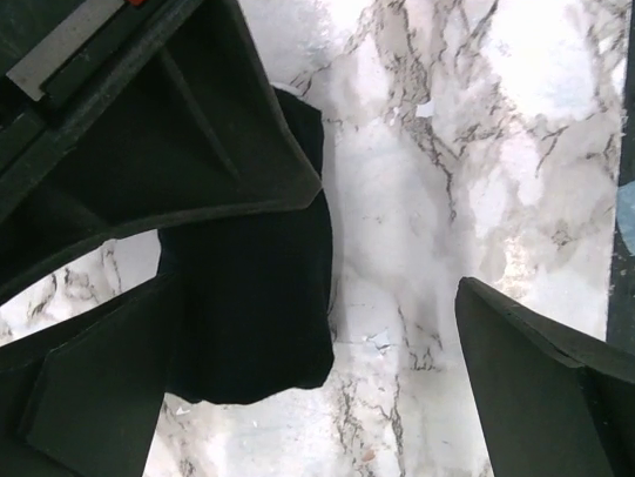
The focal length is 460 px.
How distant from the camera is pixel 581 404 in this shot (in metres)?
0.068

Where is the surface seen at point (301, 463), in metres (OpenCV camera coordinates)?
(-0.007, 0.097, 0.199)

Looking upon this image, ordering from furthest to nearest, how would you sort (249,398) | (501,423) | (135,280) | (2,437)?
(135,280) → (249,398) → (501,423) → (2,437)

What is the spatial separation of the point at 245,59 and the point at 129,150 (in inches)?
1.47

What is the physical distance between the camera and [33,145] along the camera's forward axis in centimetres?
8.2

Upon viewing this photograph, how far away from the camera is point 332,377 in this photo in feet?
0.633

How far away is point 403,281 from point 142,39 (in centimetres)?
12.9

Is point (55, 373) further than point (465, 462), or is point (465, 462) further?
point (465, 462)

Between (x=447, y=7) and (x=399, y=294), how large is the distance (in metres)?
0.113

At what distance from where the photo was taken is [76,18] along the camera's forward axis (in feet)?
0.275

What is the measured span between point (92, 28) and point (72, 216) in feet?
0.123

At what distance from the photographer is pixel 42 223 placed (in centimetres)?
9.6

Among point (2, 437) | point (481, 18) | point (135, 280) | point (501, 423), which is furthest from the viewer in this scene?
point (135, 280)

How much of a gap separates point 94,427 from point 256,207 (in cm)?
7.1

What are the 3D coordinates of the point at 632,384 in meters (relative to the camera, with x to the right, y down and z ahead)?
(0.044, 0.020, 0.062)

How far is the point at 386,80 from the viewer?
0.583ft

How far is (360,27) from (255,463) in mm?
188

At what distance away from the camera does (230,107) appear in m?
0.129

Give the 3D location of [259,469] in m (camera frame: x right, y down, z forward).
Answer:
(-0.025, 0.101, 0.203)

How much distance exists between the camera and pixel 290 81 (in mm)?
184

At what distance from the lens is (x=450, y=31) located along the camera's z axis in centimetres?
17.2

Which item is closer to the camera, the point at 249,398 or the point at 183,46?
the point at 183,46
